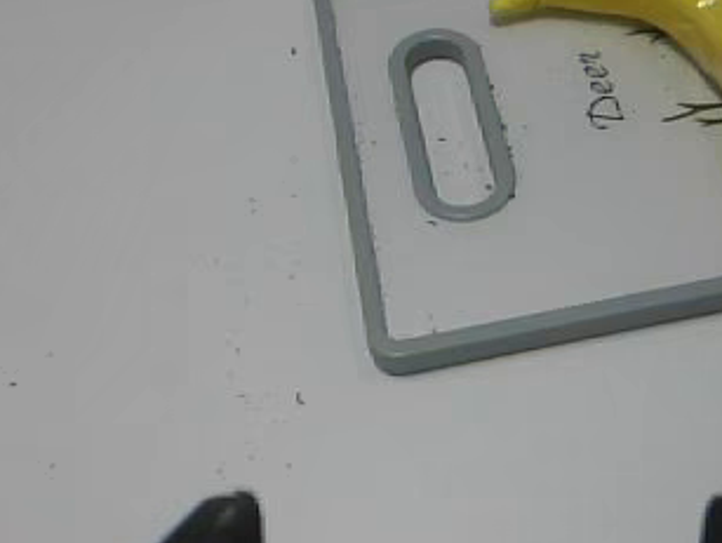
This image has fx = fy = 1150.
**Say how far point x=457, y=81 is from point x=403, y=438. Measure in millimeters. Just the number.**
170

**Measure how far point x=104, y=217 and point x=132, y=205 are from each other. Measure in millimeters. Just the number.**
12

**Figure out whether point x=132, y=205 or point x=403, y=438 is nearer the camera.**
point x=403, y=438

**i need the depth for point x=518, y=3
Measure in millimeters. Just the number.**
493

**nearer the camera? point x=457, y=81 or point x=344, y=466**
point x=344, y=466

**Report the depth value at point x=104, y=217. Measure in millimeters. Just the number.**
474

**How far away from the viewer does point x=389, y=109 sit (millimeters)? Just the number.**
480

